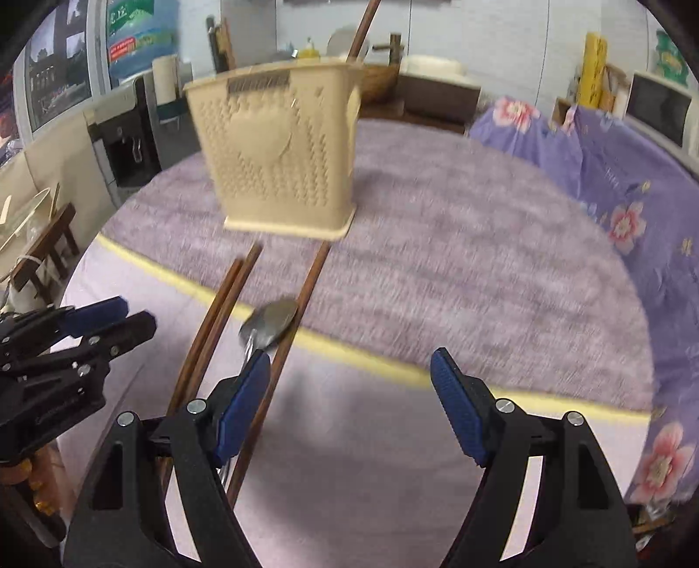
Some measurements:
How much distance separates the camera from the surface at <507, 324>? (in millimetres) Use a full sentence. Measured from the camera, the surface at <507, 324> is 179 millimetres away.
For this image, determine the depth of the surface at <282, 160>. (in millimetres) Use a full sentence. From the lens, the surface at <282, 160> is about 192 millimetres away.
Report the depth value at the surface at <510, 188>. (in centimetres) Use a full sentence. In camera coordinates, the surface at <510, 188> has a depth of 33 centimetres.
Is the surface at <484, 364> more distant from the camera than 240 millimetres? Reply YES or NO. NO
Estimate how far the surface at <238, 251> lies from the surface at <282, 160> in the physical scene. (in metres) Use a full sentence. Between the surface at <282, 160> and the surface at <238, 251>, the distance is 0.09 metres.
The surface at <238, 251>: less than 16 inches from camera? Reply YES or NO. YES
